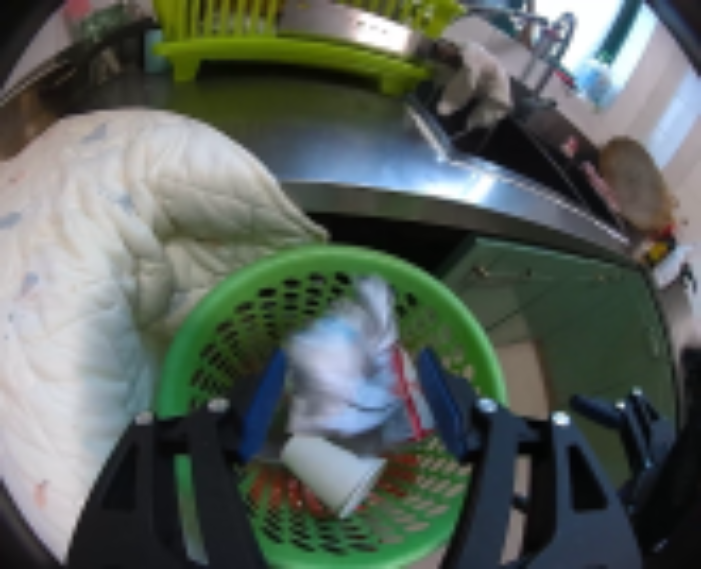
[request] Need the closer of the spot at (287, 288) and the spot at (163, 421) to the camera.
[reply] spot at (163, 421)
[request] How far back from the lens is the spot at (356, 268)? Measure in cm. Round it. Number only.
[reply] 23
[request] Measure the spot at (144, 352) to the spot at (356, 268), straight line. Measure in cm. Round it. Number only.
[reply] 19
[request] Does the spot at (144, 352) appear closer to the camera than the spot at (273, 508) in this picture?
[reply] yes
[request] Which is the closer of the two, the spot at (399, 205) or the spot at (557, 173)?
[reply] spot at (399, 205)
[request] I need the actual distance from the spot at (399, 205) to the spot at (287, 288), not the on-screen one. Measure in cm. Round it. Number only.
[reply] 12
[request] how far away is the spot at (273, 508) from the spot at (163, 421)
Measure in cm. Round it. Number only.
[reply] 19
